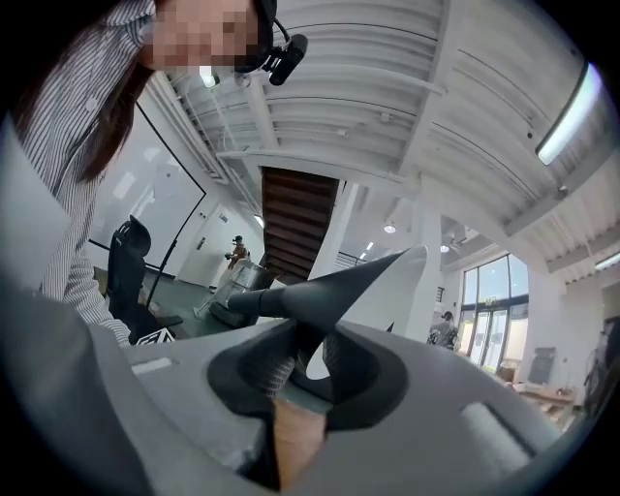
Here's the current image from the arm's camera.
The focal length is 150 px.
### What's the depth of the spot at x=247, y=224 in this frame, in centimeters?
427.6cm

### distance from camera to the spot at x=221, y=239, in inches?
138.5in

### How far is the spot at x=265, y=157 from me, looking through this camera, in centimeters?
182.1cm

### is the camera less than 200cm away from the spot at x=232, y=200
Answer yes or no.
No

